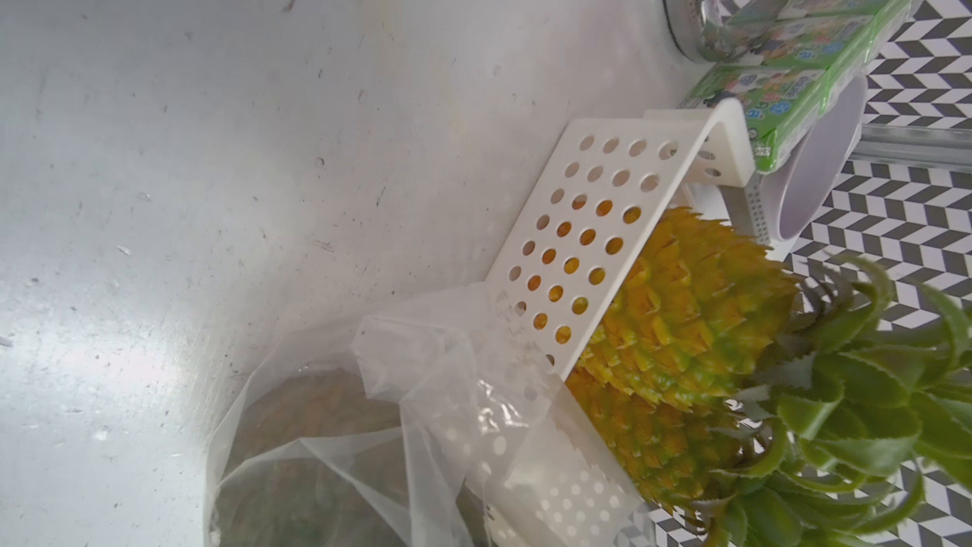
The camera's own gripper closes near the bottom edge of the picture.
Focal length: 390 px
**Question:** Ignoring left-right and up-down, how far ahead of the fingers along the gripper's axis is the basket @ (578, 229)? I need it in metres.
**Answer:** 0.136

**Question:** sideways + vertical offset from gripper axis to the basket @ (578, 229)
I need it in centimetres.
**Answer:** right 7.3, up 3.9

